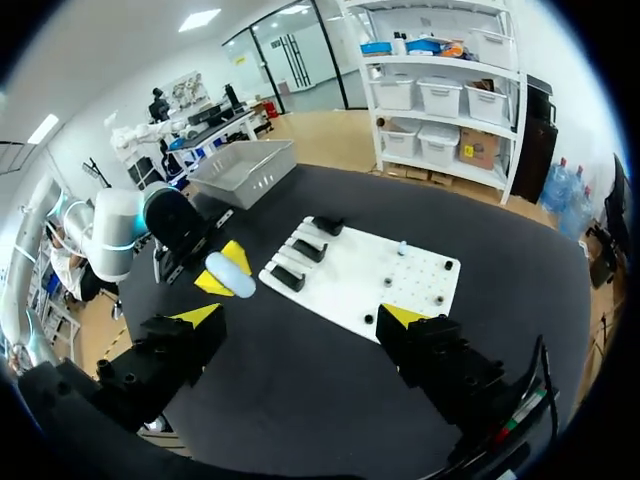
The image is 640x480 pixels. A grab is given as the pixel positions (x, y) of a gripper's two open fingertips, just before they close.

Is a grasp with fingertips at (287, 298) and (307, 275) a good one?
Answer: Yes

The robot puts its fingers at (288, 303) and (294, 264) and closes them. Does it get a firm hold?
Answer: Yes

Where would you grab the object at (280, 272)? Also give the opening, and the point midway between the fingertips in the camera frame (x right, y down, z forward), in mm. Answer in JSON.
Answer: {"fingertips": [[284, 294], [299, 272]], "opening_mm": 42, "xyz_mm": [-24, 77, 320]}

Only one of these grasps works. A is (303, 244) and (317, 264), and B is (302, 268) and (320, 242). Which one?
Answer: B

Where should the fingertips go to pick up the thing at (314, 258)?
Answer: [[305, 264], [318, 245]]

